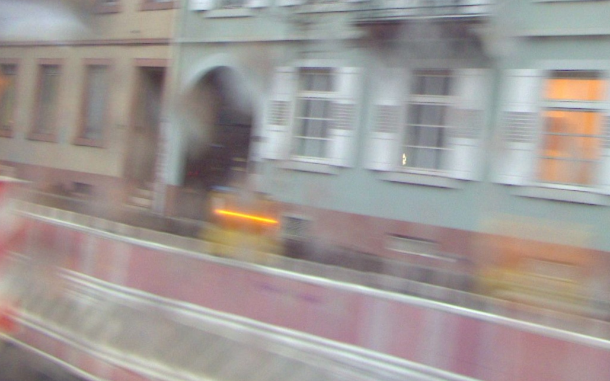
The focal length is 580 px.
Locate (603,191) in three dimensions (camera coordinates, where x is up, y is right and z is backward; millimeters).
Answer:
(-8, 4840, -8899)

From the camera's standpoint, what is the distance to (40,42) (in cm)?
1900

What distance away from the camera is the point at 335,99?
484 inches

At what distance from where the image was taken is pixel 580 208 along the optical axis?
9152 millimetres

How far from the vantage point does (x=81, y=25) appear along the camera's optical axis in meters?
17.8

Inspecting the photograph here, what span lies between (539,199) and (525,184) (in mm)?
350

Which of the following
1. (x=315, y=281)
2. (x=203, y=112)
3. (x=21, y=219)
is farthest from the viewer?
(x=203, y=112)

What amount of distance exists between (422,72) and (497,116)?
1839 millimetres

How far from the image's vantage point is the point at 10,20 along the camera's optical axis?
65.7 ft

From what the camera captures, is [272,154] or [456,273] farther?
[272,154]

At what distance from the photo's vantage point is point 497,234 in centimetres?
1001

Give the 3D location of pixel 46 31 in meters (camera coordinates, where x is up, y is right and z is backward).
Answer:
(4.50, -7.47, -18.83)

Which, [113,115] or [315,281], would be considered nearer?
[315,281]

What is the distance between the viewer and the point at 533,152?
9.67m

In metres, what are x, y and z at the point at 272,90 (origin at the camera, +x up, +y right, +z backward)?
(2.13, -0.66, -13.27)

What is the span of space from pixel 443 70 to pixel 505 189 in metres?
2.53

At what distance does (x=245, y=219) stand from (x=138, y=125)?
13807 millimetres

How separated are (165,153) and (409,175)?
6.73 metres

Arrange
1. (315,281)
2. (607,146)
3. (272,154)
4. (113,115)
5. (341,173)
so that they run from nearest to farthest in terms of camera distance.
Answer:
(315,281), (607,146), (341,173), (272,154), (113,115)

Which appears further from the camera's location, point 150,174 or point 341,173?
point 150,174

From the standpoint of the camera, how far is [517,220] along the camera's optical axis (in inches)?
386

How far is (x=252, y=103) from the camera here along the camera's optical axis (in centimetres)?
1401

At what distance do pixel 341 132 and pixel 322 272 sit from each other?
16.7 ft
